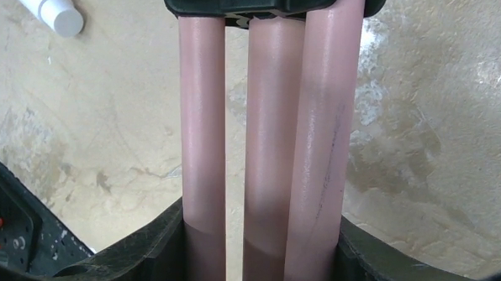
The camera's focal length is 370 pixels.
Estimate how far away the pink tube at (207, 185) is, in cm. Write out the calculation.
True span ≈ 1.2 cm
Opposite edges: (182, 186), (224, 185)
Apparent span = √((224 - 182)² + (186 - 185)²) = 42 px
Depth = focal length × true span / apparent span = 370 × 1.2 / 42 = 10.6 cm
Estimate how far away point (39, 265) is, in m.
0.379
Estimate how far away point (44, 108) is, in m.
0.357
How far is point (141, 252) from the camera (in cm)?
8.7
